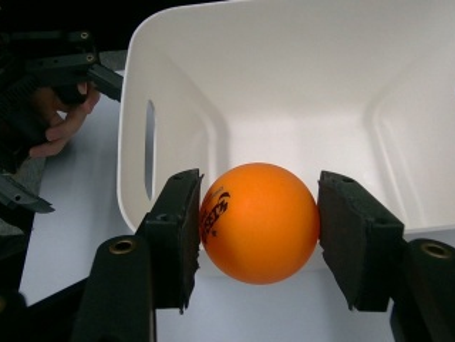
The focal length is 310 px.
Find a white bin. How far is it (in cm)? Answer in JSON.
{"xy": [324, 79], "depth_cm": 30.4}
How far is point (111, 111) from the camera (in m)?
0.376
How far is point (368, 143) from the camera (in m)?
0.334
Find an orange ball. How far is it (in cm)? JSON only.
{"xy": [259, 223], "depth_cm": 8.0}
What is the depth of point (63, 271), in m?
0.295
